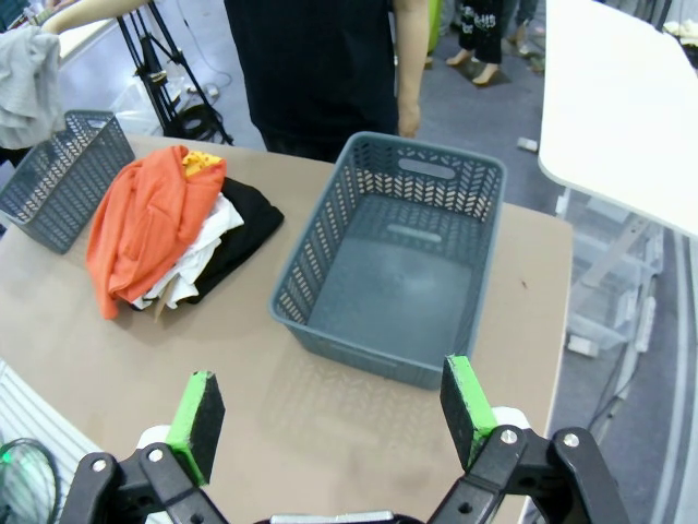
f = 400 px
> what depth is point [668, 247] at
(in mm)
1508
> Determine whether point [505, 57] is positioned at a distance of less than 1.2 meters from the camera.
nope
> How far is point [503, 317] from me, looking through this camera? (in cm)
52.7
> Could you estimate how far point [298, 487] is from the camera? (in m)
0.440
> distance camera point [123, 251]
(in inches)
20.1
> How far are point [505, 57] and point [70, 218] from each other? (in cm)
268.2
